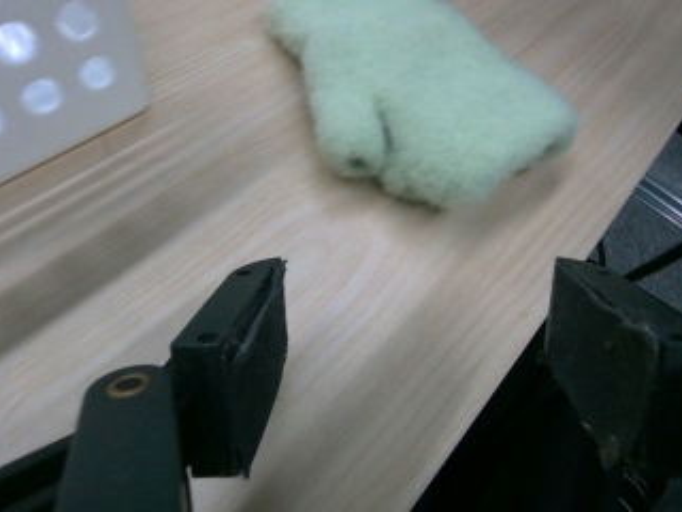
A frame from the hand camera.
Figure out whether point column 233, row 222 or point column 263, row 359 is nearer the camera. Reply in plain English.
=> Looking at point column 263, row 359 and point column 233, row 222, what sits nearer the lens is point column 263, row 359.
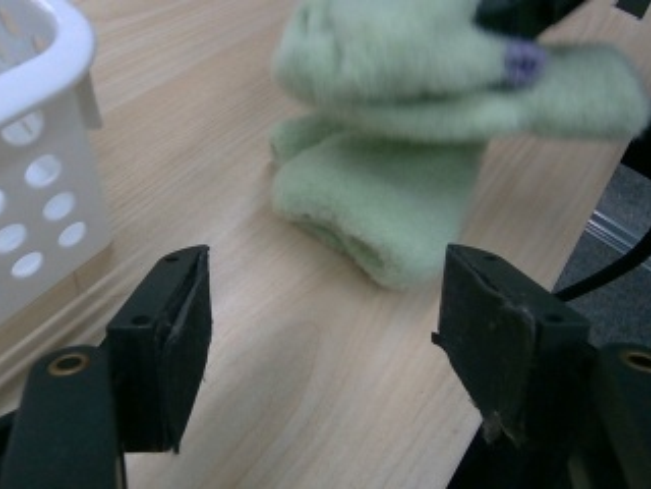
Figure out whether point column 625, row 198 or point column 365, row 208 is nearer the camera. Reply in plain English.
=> Looking at point column 365, row 208 and point column 625, row 198, what sits nearer the lens is point column 365, row 208.
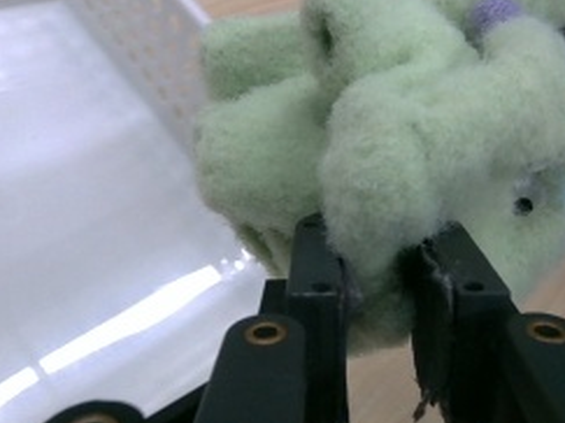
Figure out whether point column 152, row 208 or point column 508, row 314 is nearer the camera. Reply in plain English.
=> Looking at point column 508, row 314 and point column 152, row 208, what sits nearer the lens is point column 508, row 314.
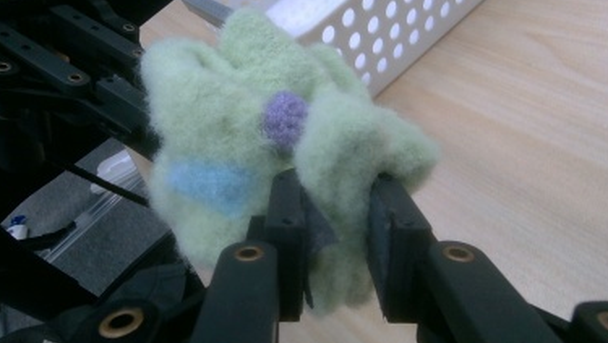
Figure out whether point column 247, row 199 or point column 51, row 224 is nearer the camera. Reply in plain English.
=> Looking at point column 51, row 224 and point column 247, row 199, what sits nearer the lens is point column 247, row 199.
